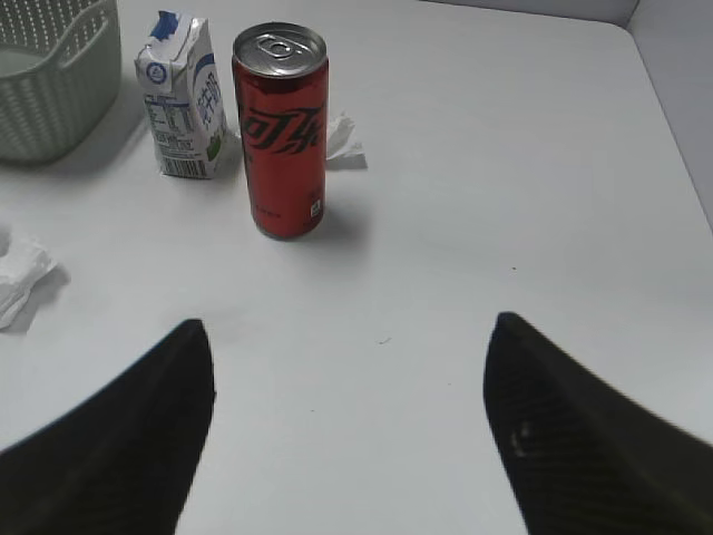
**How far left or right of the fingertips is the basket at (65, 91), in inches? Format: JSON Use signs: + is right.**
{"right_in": -8}

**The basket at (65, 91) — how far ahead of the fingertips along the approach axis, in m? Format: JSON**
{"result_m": 0.30}

